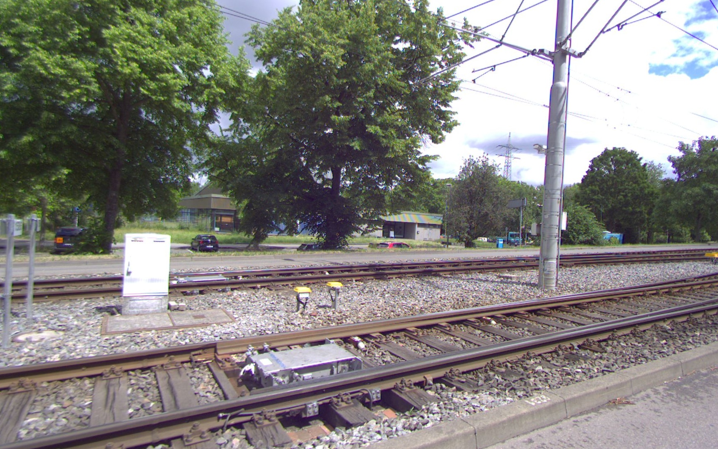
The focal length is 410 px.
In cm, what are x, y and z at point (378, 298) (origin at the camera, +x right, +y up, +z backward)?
(36, -132, -759)

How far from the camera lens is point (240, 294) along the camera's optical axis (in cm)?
718

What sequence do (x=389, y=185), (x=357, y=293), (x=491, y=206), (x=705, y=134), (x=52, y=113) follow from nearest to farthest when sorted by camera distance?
1. (x=357, y=293)
2. (x=52, y=113)
3. (x=389, y=185)
4. (x=491, y=206)
5. (x=705, y=134)

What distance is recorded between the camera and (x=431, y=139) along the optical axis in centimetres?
1993

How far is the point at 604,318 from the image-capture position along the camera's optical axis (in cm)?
596

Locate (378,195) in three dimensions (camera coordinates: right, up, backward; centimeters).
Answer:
(113, 160, -2366)

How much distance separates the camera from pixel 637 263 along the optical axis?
1506cm

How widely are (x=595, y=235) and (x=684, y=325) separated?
26.1 m

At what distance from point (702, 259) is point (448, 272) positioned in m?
13.7

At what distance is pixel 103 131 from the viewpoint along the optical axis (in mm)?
14285

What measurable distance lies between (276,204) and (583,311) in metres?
15.7

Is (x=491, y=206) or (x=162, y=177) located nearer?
(x=162, y=177)

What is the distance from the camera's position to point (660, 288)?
966cm

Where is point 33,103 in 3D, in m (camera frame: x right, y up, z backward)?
(-10.24, 3.64, -12.73)

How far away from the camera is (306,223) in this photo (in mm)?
20320

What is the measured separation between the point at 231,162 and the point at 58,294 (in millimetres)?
14364

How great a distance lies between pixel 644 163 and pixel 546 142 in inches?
2585

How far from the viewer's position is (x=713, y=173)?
4027 cm

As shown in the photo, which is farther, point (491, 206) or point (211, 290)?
point (491, 206)

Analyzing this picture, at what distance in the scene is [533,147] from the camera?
33.2ft

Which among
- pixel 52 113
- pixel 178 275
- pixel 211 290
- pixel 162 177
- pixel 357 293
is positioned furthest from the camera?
pixel 162 177

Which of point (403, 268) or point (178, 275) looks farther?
point (403, 268)

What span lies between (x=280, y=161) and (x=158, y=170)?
5.39 m
